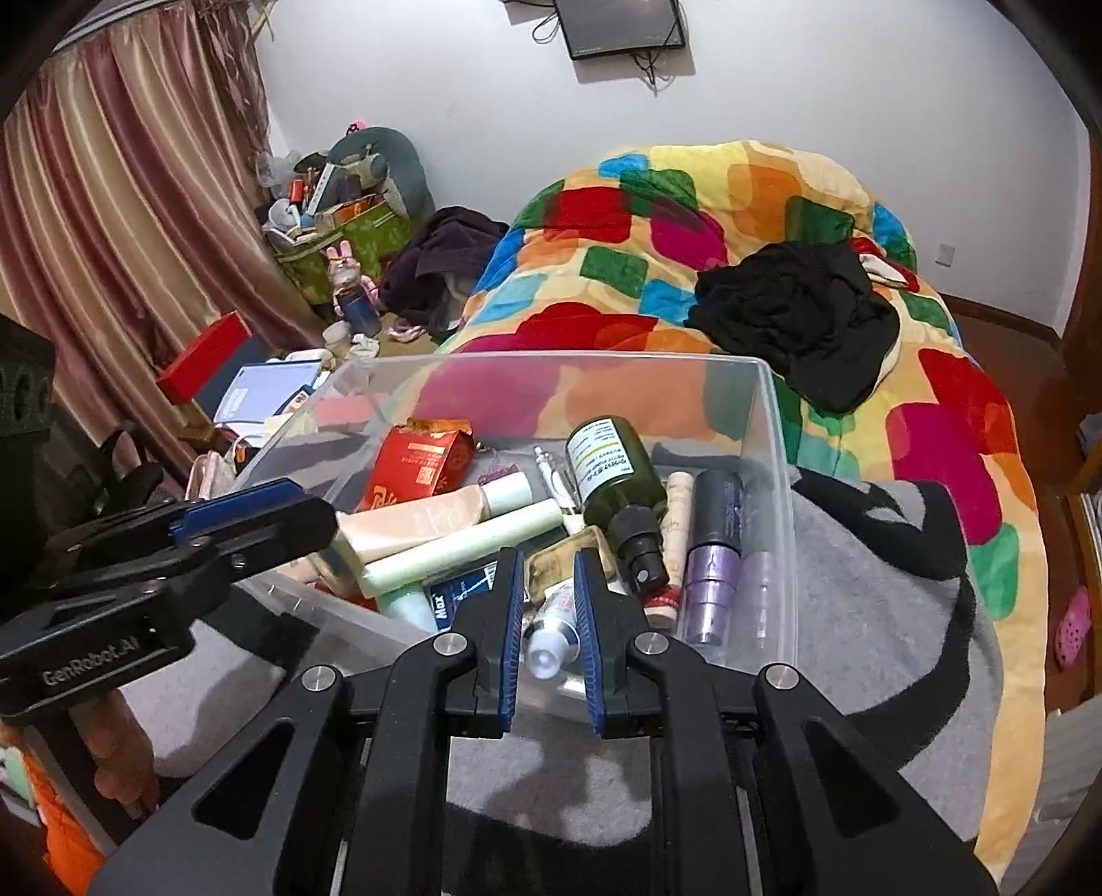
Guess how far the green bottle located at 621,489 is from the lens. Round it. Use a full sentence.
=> In camera coordinates, the green bottle located at 621,489 has a depth of 18 cm.
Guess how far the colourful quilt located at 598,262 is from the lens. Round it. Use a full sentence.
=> In camera coordinates, the colourful quilt located at 598,262 has a depth of 60 cm.
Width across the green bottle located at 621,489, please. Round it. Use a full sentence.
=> From the image, the width of the green bottle located at 621,489 is estimated at 4 cm.
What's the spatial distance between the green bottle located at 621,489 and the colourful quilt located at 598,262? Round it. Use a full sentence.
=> From the green bottle located at 621,489 to the colourful quilt located at 598,262 it is 53 cm.
